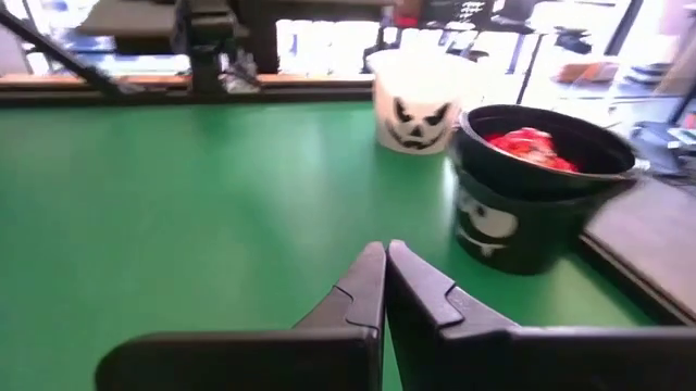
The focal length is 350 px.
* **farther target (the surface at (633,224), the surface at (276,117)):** the surface at (633,224)
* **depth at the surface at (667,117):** 3.38 m
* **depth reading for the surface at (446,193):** 0.43 m
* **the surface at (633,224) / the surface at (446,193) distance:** 2.10 m
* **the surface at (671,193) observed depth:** 2.28 m
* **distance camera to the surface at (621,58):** 4.38 m
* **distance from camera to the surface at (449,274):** 0.32 m
